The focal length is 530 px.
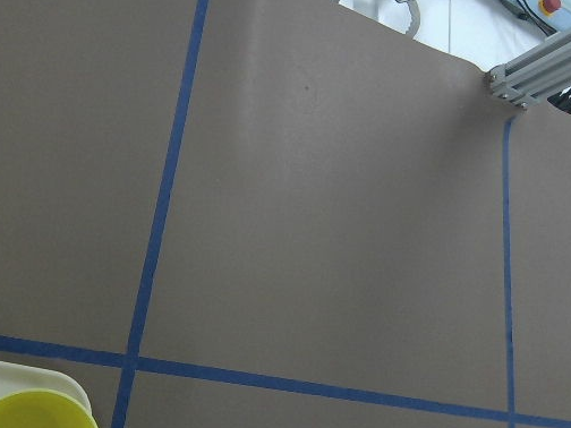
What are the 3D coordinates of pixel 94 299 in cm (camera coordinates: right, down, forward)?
(-14.2, 6.4, 38.5)

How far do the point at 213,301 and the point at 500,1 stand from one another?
76.1cm

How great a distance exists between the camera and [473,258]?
0.583 meters

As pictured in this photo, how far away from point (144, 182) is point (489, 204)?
0.397 metres

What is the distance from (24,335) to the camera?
1.173 ft

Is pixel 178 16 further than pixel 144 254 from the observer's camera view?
Yes

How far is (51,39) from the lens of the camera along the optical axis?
416 mm

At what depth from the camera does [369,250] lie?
0.518 meters

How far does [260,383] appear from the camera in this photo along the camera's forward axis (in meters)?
0.432

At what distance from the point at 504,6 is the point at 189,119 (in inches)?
27.01

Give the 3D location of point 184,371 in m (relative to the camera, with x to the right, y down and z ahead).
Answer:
(-0.079, 0.123, 0.405)

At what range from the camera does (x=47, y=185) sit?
0.388 meters

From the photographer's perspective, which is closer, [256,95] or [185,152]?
[185,152]

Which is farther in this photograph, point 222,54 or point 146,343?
point 222,54

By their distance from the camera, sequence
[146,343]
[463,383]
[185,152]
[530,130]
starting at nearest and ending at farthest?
[146,343] < [185,152] < [463,383] < [530,130]

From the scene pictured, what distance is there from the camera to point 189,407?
0.401 meters

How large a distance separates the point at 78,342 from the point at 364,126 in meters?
0.345

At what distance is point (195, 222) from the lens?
0.438 metres

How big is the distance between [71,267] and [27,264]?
30 mm

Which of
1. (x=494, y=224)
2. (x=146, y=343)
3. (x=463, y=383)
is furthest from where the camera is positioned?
(x=494, y=224)

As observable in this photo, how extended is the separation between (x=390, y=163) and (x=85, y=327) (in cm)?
34.1

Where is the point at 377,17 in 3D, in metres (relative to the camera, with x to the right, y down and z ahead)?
(0.131, -0.279, 0.759)

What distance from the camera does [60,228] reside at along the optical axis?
0.386 m
